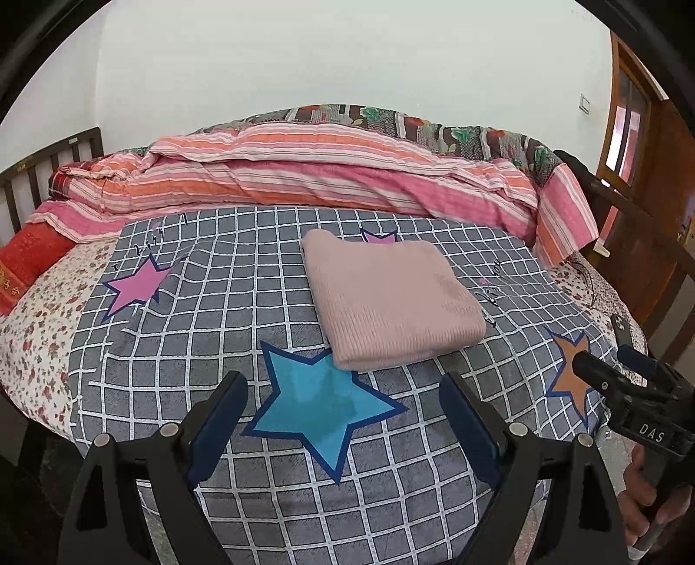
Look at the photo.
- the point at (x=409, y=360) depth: 0.29 m
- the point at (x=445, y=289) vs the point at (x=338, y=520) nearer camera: the point at (x=338, y=520)
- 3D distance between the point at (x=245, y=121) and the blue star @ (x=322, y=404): 0.74 m
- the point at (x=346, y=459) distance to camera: 0.24 m
